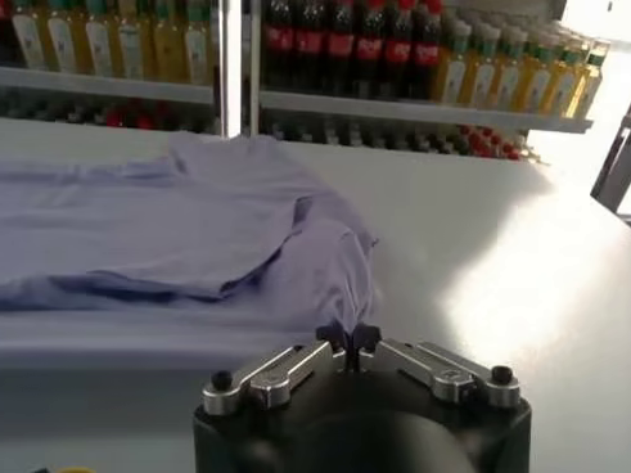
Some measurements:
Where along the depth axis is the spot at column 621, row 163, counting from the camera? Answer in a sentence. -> The photo places the spot at column 621, row 163 at a depth of 98.6 centimetres.
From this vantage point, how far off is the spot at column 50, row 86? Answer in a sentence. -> From the lens, the spot at column 50, row 86 is about 100.9 centimetres away.
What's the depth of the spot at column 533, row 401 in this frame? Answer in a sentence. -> Relative to the camera, the spot at column 533, row 401 sits at a depth of 25.2 centimetres.
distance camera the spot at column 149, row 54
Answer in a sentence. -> The camera is separated from the spot at column 149, row 54 by 101.3 centimetres.
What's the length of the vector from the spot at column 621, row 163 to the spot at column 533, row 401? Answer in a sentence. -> The spot at column 533, row 401 lies at a distance from the spot at column 621, row 163 of about 99.0 centimetres.
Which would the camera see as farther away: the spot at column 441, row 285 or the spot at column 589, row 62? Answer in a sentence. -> Comparing how far the spot at column 441, row 285 and the spot at column 589, row 62 are from the camera, the farther is the spot at column 589, row 62.
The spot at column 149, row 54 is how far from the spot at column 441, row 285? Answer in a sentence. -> In the real scene, the spot at column 441, row 285 and the spot at column 149, row 54 are separated by 95.0 centimetres, point to point.
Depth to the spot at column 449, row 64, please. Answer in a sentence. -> The camera's distance to the spot at column 449, row 64 comes out to 102.9 centimetres.
